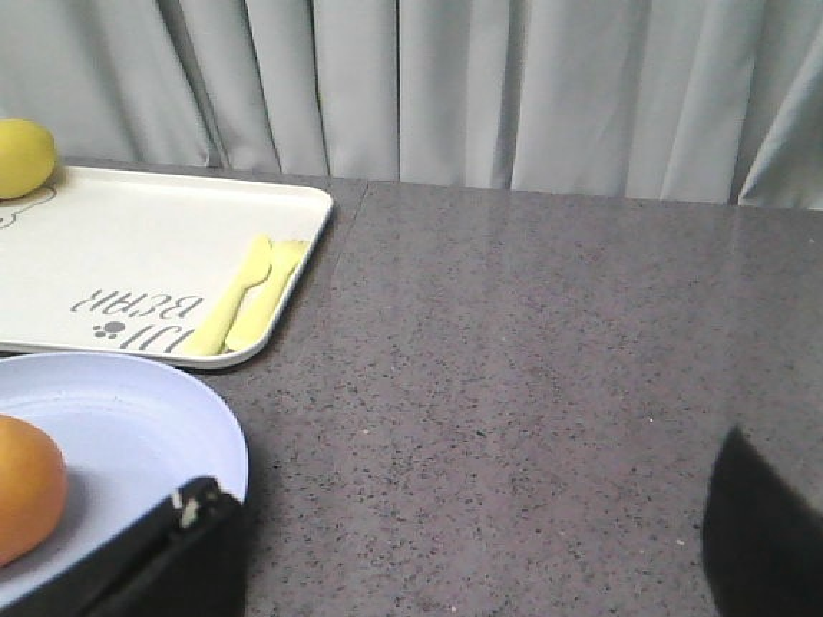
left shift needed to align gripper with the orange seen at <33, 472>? yep
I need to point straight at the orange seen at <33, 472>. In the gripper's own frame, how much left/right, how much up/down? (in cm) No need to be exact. Go 19 cm to the left and 10 cm down.
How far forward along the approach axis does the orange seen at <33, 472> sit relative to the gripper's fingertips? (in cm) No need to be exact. Close to 17 cm.
